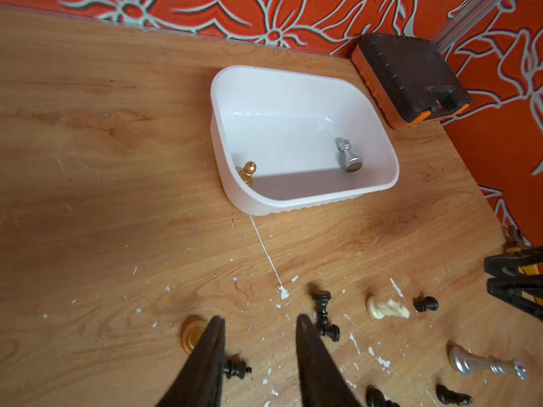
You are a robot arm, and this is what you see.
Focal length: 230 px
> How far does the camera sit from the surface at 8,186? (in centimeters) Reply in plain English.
The scene depth at the surface at 8,186 is 18 cm.
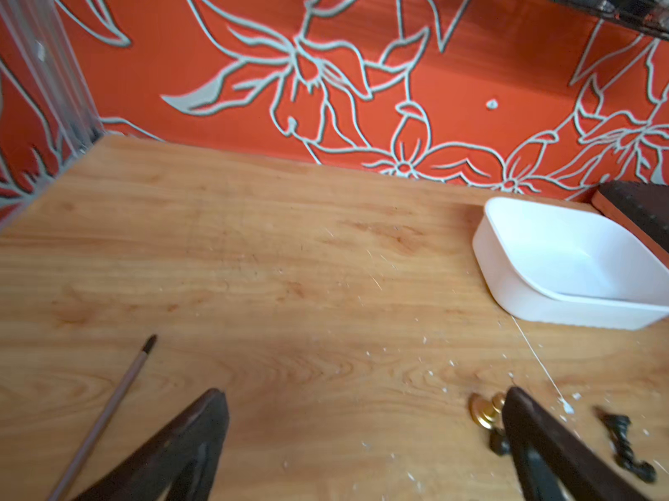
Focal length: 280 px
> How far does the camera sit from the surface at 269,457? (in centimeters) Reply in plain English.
The scene depth at the surface at 269,457 is 21 cm.
